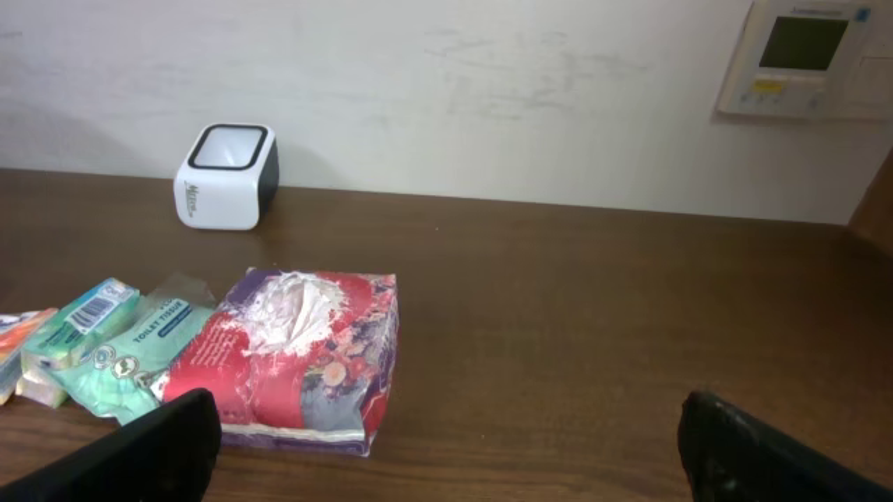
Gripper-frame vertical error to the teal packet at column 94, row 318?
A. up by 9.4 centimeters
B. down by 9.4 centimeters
B. down by 9.4 centimeters

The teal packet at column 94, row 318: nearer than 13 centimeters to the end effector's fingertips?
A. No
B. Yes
A. No

